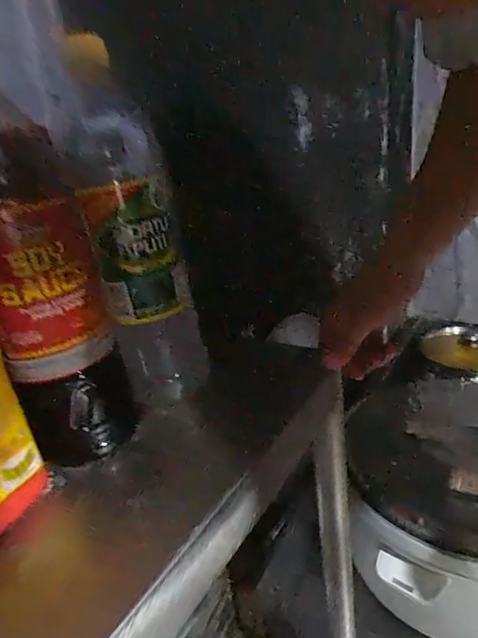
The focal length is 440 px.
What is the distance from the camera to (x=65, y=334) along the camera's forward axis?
0.276 meters

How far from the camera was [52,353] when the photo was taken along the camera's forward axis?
0.907ft

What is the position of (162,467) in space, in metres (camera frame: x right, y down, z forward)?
(-0.064, 0.124, 0.364)

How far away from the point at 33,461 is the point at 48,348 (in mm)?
75

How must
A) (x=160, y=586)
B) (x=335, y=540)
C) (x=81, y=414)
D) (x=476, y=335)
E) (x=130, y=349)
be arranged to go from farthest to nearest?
(x=476, y=335) > (x=335, y=540) > (x=130, y=349) > (x=81, y=414) > (x=160, y=586)

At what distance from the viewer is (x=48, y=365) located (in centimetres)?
27.8

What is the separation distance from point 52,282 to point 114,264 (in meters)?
0.058

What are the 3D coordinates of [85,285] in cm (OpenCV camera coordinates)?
(-10.1, -2.2, 28.7)

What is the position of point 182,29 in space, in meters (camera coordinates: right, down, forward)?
(-0.043, -0.221, 0.333)

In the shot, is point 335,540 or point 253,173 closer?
point 253,173

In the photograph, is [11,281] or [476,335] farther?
[476,335]

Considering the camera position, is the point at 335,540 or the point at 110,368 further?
the point at 335,540

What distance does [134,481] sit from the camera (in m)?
0.343

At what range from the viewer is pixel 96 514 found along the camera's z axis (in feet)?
1.043

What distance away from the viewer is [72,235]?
0.914 feet

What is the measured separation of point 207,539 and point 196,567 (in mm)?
15

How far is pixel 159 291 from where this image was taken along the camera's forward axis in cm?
34.0

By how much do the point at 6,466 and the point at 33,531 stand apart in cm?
5.0

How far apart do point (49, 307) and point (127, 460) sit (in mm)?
138

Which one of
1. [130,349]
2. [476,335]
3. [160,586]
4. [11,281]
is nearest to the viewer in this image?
[160,586]

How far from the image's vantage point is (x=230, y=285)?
1.314ft

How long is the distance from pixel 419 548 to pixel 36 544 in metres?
0.532

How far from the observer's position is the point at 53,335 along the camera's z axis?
27.1cm
